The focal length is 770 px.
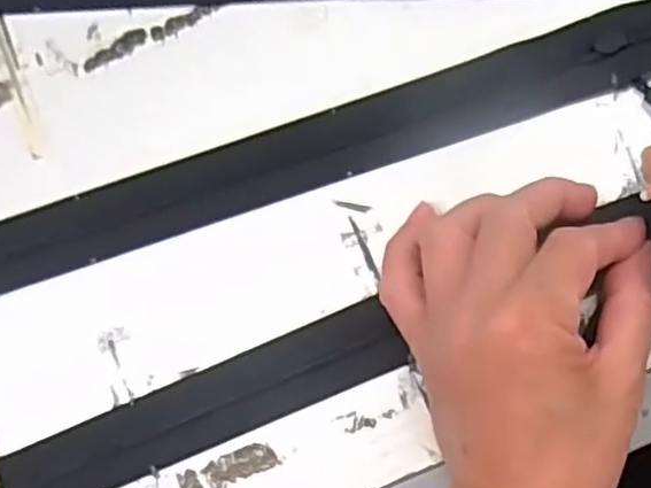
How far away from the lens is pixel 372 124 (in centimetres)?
32.9

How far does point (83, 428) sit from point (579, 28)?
10.32 inches

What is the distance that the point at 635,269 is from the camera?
274mm

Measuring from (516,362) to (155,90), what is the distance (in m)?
0.204

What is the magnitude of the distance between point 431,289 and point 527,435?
0.215 ft

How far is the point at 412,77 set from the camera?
32.7 centimetres

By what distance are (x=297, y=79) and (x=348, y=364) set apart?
0.123m

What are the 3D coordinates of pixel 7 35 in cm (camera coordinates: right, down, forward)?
(-13.4, -8.8, 37.3)

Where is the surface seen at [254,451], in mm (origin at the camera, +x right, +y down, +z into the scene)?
(-27, 86, 315)

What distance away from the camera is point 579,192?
0.940ft

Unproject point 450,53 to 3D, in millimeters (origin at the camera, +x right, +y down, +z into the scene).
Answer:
(54, -78, 324)

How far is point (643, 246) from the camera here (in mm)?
280

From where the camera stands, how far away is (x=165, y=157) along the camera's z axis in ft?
1.137

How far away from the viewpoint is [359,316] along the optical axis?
31.3cm

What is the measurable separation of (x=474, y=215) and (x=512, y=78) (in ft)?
0.238

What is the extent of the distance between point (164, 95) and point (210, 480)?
164 mm

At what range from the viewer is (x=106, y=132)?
1.166 ft

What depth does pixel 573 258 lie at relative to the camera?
25.4 centimetres
